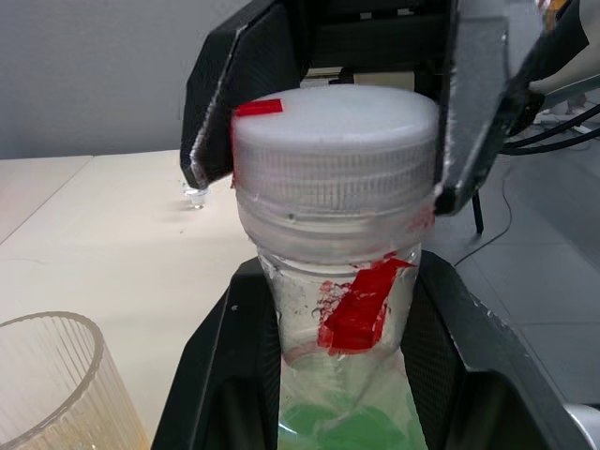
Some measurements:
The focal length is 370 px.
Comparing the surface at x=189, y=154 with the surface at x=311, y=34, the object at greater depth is the surface at x=311, y=34.
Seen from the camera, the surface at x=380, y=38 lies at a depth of 10.3 centimeters.
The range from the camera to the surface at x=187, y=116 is 6.4 centimeters.
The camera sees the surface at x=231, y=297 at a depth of 6.9 centimeters.
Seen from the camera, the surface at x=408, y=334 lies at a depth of 7.5 centimeters.
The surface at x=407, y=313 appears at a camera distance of 7.2 centimeters.
